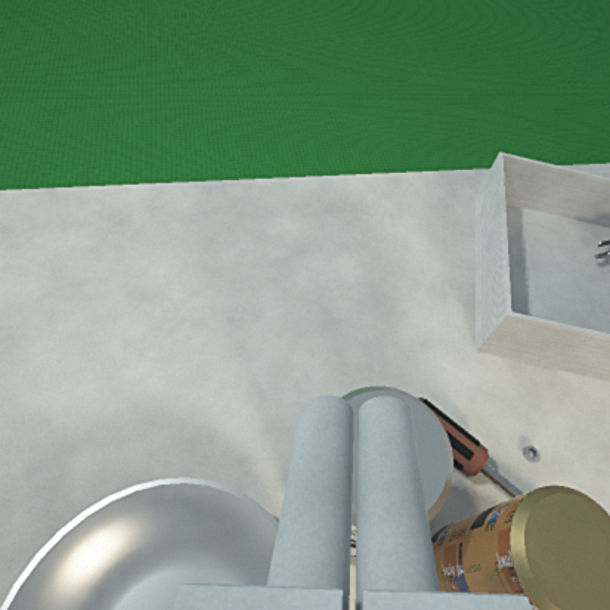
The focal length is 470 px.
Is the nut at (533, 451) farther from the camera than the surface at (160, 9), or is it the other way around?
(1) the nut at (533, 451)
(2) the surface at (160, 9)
(2)
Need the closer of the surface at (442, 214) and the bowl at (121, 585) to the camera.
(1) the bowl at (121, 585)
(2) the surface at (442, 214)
(1)
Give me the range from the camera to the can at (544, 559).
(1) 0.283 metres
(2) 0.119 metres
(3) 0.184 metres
(3)
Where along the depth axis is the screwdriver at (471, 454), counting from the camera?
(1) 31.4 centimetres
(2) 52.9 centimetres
(1)
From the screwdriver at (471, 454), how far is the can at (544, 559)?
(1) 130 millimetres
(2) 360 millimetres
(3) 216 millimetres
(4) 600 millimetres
(1)
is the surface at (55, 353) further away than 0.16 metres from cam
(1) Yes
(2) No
(1)
